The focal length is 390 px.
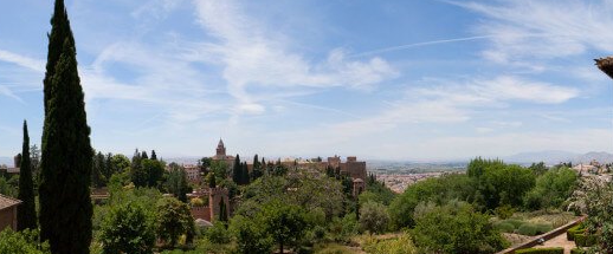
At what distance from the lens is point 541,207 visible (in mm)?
32207

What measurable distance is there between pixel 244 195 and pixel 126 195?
1766 centimetres

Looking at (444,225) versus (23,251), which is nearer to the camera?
(23,251)

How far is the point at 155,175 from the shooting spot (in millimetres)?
71667

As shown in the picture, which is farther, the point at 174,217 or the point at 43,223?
the point at 174,217

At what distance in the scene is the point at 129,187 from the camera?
195ft

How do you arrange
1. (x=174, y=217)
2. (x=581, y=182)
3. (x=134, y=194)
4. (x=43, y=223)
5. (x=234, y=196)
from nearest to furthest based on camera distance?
(x=43, y=223) < (x=581, y=182) < (x=174, y=217) < (x=134, y=194) < (x=234, y=196)

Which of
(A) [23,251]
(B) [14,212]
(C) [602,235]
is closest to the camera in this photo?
(C) [602,235]

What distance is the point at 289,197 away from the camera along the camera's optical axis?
96.6 ft

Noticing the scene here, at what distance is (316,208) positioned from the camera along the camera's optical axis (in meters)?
28.6

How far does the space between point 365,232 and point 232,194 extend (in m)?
40.7

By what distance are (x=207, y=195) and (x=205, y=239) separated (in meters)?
32.6

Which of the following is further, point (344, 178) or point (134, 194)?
point (344, 178)

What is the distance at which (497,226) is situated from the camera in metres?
20.6

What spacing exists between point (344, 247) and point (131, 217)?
1213 centimetres

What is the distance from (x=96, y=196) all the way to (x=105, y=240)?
4390 cm

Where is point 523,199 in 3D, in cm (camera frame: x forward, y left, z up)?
(3282, -1693, -566)

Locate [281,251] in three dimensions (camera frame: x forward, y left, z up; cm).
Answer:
(2275, 155, -721)

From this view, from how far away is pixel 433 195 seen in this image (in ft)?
113

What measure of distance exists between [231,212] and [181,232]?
110 feet

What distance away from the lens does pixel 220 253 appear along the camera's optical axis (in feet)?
80.9

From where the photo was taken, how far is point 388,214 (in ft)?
99.2

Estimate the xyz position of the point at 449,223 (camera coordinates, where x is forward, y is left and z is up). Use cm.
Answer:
(1674, -575, -396)
